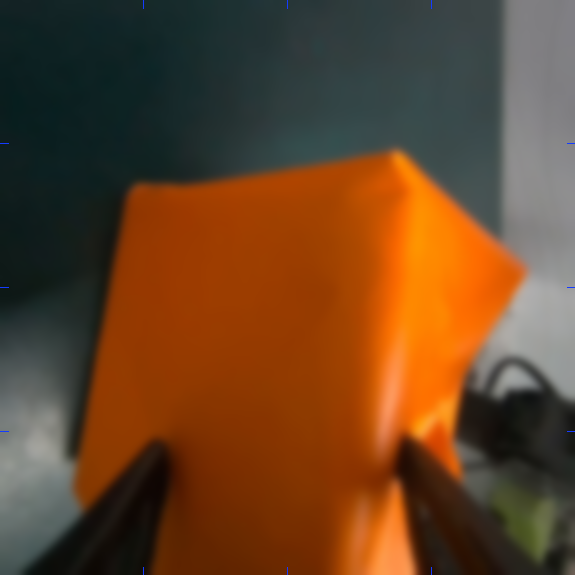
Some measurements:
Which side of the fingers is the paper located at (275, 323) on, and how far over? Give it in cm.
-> Left: 0.2cm
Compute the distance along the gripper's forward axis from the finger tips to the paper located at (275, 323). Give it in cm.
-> 1.0cm
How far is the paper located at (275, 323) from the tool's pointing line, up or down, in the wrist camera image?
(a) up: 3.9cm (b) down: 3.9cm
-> (a)
